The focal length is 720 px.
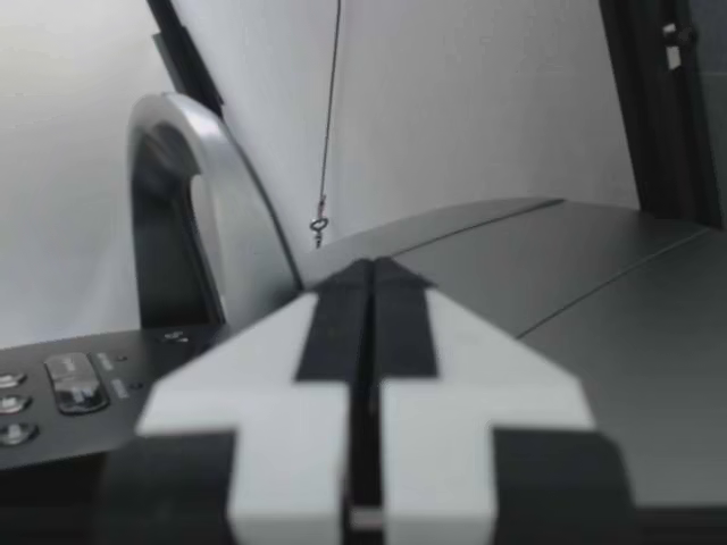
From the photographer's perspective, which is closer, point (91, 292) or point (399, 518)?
point (399, 518)

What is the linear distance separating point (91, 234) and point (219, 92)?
0.802 feet

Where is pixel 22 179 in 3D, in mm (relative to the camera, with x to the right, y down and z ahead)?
(-350, -107, 748)

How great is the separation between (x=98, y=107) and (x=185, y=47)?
139 millimetres

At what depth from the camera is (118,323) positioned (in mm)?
828

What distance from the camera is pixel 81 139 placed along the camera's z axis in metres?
0.73

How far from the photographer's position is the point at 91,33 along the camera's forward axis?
2.278 feet

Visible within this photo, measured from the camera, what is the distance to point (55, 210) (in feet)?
2.52

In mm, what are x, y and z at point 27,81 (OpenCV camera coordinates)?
(-325, -197, 705)

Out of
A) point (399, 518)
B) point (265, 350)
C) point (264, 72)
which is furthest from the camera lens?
point (264, 72)

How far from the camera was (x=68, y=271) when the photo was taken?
80.2cm

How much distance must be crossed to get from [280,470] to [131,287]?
79.0cm

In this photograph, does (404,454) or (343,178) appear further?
(343,178)

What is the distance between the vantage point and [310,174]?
643 millimetres

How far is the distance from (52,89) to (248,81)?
0.727ft

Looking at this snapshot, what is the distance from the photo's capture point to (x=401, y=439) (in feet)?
0.21

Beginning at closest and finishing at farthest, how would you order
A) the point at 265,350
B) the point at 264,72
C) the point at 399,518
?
1. the point at 399,518
2. the point at 265,350
3. the point at 264,72

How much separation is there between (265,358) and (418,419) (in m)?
0.02

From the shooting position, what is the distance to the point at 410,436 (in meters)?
0.07

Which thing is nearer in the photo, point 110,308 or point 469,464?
point 469,464

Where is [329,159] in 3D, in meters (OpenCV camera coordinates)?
(-0.026, -0.105, 0.616)

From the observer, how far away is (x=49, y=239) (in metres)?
0.78

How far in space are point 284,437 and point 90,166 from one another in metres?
0.75
